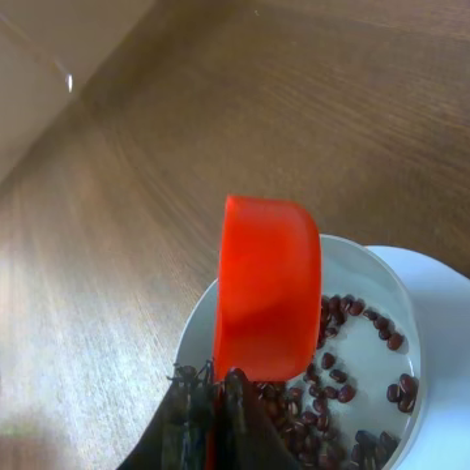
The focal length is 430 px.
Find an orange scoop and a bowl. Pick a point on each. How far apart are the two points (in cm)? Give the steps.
Orange scoop: pixel (269, 256), depth: about 11.0 cm
Bowl: pixel (357, 274), depth: about 20.1 cm
Difference across the image: about 5.4 cm
Depth difference = 20.1 - 11.0 = 9.1 cm
Total distance = sqrt(difference across the image^2 + depth difference^2) = sqrt(5.4^2 + 9.1^2) = 10.6 cm
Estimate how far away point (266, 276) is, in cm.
10.9
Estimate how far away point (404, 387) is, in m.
0.182
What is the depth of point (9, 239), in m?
0.697
